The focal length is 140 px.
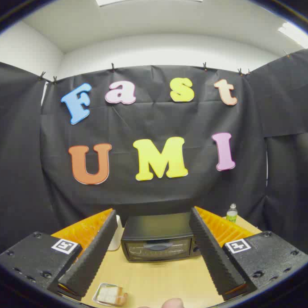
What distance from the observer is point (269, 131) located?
879mm

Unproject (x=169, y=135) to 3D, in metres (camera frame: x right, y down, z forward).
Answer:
(0.106, -0.149, 0.976)

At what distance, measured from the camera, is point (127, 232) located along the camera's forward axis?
487mm

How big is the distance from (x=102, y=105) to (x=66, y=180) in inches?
26.02

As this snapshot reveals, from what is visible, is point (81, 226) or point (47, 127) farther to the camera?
point (47, 127)

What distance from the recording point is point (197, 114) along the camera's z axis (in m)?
1.00

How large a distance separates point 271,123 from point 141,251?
1310 millimetres

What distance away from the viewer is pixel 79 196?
0.84 meters

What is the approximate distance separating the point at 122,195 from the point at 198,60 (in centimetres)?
148.5

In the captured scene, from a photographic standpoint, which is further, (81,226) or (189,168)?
(189,168)

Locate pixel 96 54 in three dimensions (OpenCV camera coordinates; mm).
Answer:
(-585, -1148, 1003)

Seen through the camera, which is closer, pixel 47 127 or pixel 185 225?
pixel 185 225

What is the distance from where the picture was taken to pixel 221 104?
3.275ft

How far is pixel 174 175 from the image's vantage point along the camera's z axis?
0.93 m

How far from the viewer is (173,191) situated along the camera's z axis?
90.2 centimetres

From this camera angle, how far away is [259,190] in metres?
0.91

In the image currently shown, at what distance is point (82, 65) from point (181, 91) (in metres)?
0.98
